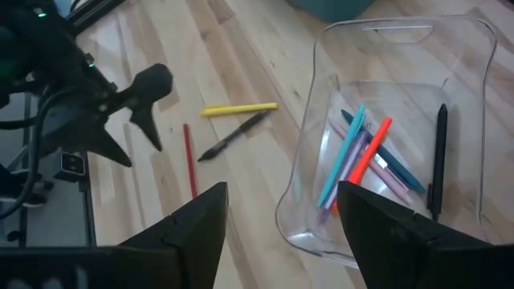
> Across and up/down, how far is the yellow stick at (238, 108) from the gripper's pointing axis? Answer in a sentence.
Aligning the claw with the yellow stick at (238, 108) in the end effector's frame takes 4.2 cm to the left and 3.8 cm down.
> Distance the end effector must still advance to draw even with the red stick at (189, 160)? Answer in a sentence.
For the fingertips to be even with the red stick at (189, 160), the arm must advance 30.4 cm.
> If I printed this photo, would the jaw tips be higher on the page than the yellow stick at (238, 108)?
No.
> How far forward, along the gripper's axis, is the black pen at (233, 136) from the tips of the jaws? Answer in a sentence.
The axial distance from the jaws to the black pen at (233, 136) is 30.4 cm.
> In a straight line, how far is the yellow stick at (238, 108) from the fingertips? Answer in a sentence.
The straight-line distance between the gripper tips and the yellow stick at (238, 108) is 33.3 cm.
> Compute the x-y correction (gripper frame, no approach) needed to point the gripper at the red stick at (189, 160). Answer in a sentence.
Aligning the claw with the red stick at (189, 160) in the gripper's own frame takes 12.6 cm to the left and 12.1 cm down.
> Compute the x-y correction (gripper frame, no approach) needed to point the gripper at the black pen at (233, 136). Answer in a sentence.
The alignment correction needed for the black pen at (233, 136) in the gripper's own frame is 5.1 cm to the left and 7.8 cm down.
